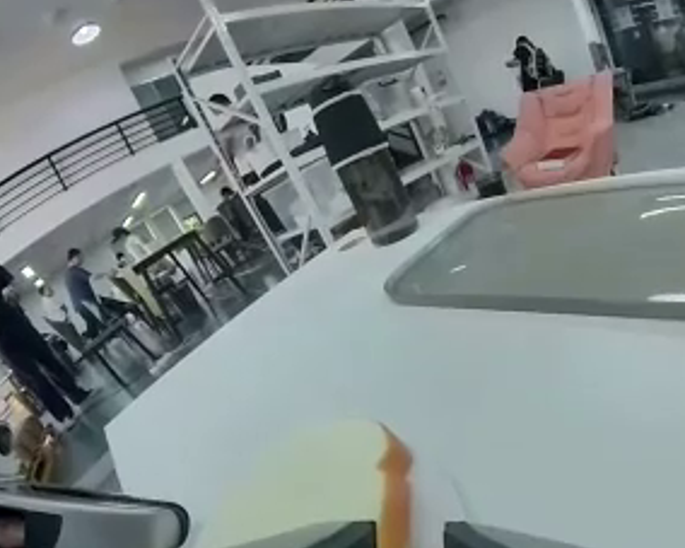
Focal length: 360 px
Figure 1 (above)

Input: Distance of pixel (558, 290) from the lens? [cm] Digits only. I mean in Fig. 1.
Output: 23.6
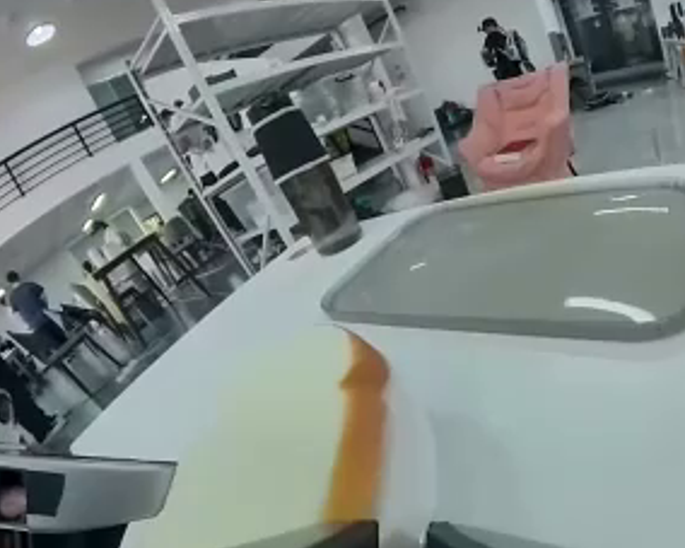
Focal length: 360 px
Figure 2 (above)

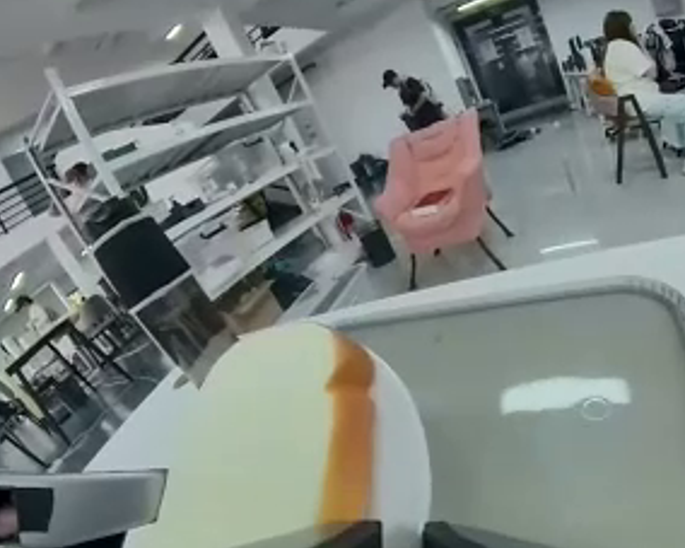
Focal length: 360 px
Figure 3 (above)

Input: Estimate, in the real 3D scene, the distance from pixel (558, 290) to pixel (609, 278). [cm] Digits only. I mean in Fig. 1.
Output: 3.8
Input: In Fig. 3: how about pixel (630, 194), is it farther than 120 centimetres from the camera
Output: Yes.
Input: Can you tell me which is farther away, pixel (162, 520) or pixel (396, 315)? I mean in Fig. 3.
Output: pixel (396, 315)
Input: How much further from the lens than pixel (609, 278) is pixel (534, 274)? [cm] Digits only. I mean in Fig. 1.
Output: 5.6
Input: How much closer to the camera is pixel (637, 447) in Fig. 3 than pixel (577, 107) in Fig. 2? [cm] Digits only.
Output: 447.9
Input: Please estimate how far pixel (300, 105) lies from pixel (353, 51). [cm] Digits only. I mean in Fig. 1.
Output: 400.0
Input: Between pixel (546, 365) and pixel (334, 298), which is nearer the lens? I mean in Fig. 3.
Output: pixel (546, 365)
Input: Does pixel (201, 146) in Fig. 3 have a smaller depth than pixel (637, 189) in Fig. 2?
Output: No.
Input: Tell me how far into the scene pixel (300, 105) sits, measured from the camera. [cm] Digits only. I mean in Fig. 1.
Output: 274.5
